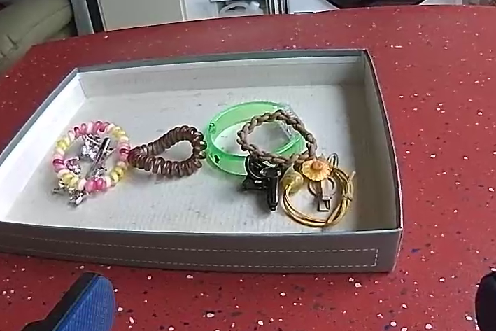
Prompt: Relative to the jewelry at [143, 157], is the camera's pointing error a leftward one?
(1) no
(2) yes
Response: (1) no

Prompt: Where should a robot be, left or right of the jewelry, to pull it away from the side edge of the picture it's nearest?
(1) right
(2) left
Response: (1) right

